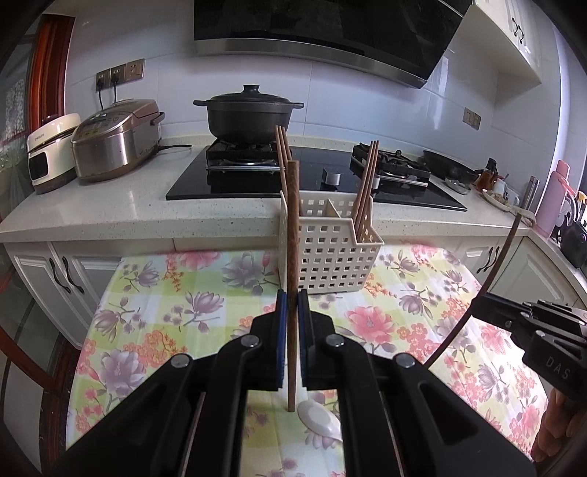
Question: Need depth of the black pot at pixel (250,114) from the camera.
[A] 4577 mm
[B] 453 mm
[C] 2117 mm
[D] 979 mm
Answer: B

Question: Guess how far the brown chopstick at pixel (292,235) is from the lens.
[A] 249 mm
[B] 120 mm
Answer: B

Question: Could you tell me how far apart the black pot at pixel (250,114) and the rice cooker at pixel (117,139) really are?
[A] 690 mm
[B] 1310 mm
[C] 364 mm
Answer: C

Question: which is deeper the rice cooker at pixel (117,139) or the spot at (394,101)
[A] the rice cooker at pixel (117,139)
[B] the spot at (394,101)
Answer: B

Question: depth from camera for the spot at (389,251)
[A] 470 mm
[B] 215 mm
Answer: A

